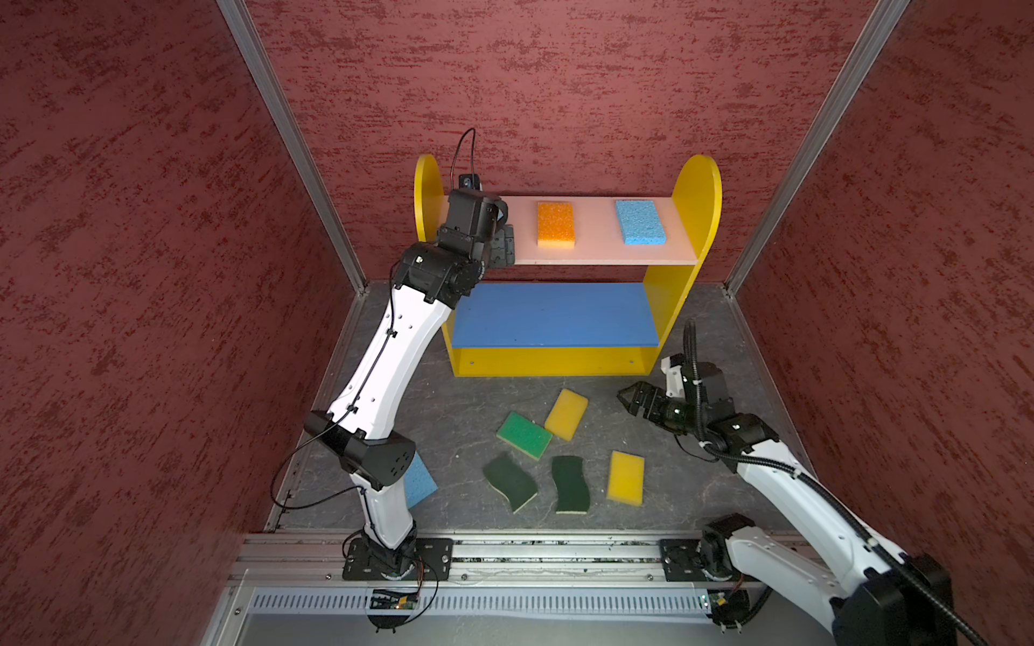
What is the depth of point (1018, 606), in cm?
54.2
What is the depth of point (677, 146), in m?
0.920
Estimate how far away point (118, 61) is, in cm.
53.2
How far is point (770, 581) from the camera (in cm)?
57.5
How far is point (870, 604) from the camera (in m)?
0.395
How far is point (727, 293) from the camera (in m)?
1.256
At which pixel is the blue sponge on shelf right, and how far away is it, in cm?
(641, 224), 75.2 cm
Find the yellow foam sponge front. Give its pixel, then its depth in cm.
(625, 484), 83.9 cm
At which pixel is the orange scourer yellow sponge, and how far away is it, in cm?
(555, 220), 74.9 cm
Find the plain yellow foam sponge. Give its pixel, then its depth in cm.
(564, 418), 94.2 cm
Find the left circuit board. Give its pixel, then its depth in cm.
(381, 599), 74.5 cm
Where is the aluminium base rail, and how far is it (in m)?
(486, 569), 0.753 m
